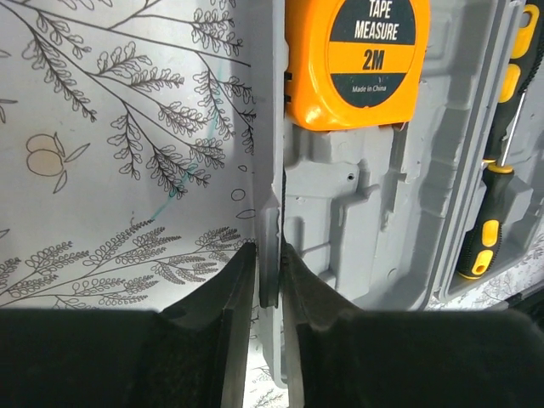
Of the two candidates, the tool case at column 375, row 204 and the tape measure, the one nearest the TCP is the tool case.
